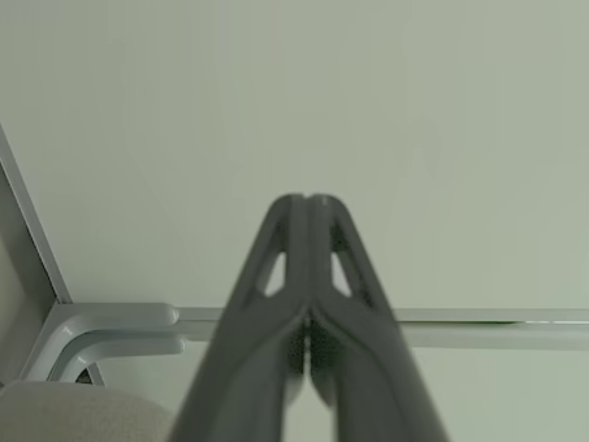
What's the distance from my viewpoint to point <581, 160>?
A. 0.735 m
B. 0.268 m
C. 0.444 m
A
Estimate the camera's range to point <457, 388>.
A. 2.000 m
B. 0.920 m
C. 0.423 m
B
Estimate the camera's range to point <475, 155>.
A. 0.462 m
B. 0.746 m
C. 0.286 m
B
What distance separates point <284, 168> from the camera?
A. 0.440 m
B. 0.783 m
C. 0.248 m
B
